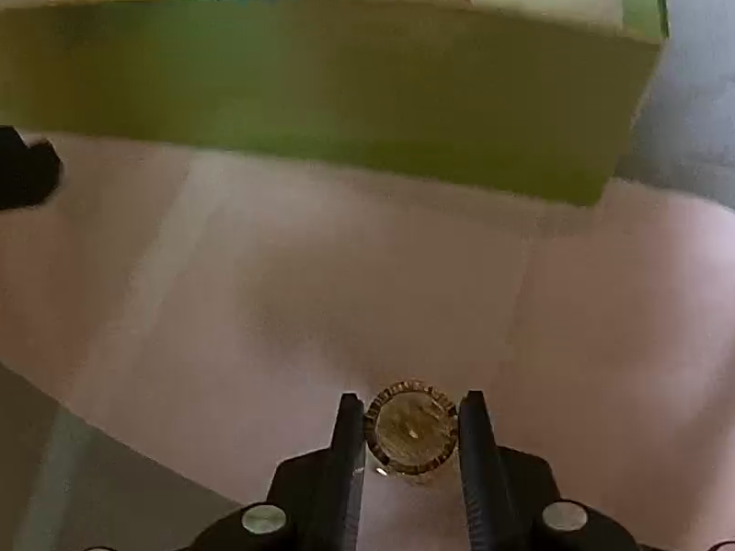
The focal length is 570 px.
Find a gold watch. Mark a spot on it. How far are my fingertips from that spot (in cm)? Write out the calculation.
Where the fingertips would meet: pixel (420, 423), depth ≈ 12.9 cm
Gold watch: pixel (411, 424), depth ≈ 12.9 cm
Ahead = object depth − fingertip depth = 12.9 − 12.9 = 0.0 cm
Right of the fingertips ≈ -0.2 cm
Down from the fingertips ≈ 0.0 cm
Total distance = √(ahead² + right² + down²) = √(0.0² + (-0.2)² + 0.0²) = 0.2 cm
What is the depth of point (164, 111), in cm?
16.7
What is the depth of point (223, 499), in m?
0.138
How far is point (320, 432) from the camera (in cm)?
14.6
